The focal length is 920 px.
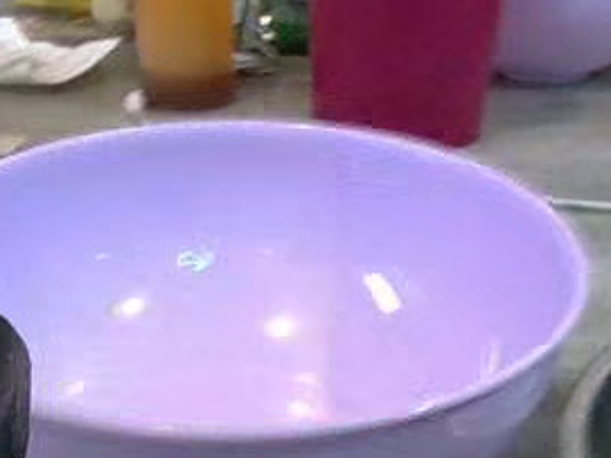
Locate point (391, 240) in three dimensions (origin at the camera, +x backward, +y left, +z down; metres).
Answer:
(-0.241, -0.022, 0.003)

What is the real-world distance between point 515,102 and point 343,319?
0.303 m

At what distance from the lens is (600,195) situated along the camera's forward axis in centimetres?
40.1

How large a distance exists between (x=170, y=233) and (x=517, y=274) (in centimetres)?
9.5

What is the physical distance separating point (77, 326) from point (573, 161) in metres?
0.284

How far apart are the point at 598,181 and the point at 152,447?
32.3 centimetres

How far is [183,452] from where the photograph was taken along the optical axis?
13.5cm

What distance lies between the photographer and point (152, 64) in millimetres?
470

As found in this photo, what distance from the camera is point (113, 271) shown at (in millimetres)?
240

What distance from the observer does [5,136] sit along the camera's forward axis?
43.0 centimetres

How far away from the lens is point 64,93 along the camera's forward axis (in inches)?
19.65

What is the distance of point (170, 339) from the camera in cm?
23.7

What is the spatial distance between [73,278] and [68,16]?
444 mm

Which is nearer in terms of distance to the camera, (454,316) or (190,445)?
(190,445)

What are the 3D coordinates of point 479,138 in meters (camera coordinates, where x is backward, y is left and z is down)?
(-0.457, -0.085, -0.043)

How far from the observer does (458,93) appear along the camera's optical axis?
0.430 meters

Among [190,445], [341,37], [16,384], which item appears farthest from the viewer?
[341,37]

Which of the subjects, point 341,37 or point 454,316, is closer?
point 454,316

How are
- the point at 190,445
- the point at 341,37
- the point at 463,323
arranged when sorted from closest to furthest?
the point at 190,445 < the point at 463,323 < the point at 341,37

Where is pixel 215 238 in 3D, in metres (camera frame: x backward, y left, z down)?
(-0.253, 0.025, 0.003)

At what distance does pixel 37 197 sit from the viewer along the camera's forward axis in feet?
0.756

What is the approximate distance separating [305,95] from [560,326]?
352mm
